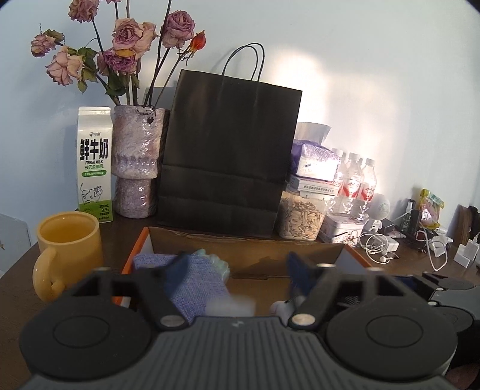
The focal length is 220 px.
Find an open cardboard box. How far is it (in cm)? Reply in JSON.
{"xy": [246, 244], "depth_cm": 32.6}
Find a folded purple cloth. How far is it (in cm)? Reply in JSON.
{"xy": [198, 279], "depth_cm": 22.2}
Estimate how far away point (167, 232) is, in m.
0.30
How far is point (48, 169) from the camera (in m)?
0.49
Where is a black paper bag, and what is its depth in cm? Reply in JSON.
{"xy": [228, 153], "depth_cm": 44.5}
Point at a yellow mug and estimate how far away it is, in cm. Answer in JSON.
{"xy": [70, 243], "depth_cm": 20.6}
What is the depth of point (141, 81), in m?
0.46
